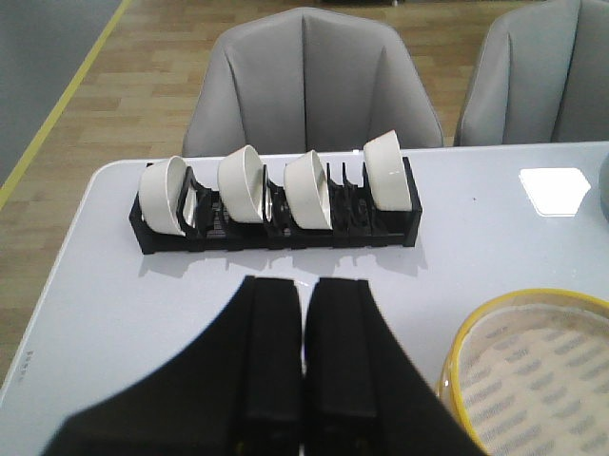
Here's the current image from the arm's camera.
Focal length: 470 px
(1) Roughly how much farther back than the spot at (387,362) is the spot at (278,253) (metres)?
Solution: approximately 0.602 metres
(2) Which is nearer to us in this shot, the spot at (251,161) or the spot at (200,107)?
Solution: the spot at (251,161)
(3) Camera distance of the spot at (246,426) (metres)?
Solution: approximately 0.072 metres
(4) what is distance of the spot at (312,233) to the camera
Give it in metres.
Solution: approximately 0.684 metres
(5) what is distance of the spot at (53,349) to the camera
Give it in metres.
Solution: approximately 0.585 metres
(6) how far the spot at (251,161) from the spot at (312,233)
Give it in metres.
Solution: approximately 0.138 metres
(7) Taking depth into account, what's the distance between the spot at (246,426) and the spot at (278,253) (metres)?
Solution: approximately 0.617 metres
